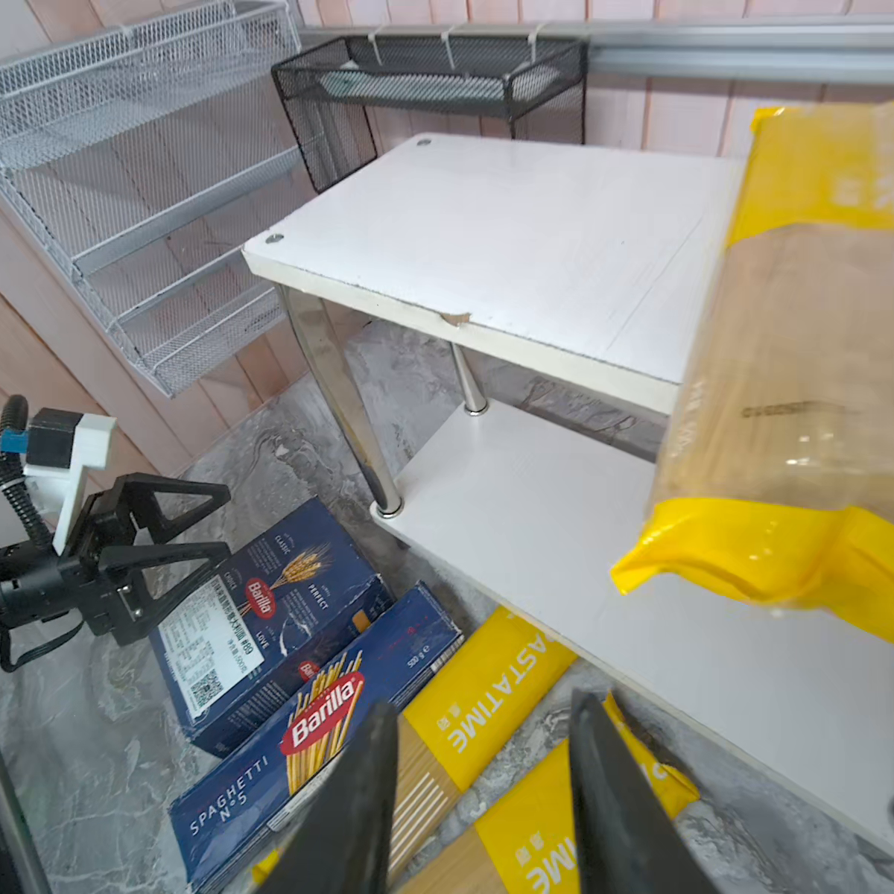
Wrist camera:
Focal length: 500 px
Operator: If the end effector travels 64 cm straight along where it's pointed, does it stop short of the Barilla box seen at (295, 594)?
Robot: Nope
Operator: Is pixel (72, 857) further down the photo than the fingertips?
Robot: Yep.
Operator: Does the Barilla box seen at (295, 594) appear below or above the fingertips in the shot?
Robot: The Barilla box seen at (295, 594) appears above the fingertips in the shot.
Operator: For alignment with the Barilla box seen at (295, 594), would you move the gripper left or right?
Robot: Left, as far as I can tell.
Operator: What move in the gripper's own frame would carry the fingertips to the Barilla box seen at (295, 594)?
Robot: You'd move 18.4 cm to the left, 25.3 cm down and 30.9 cm forward.
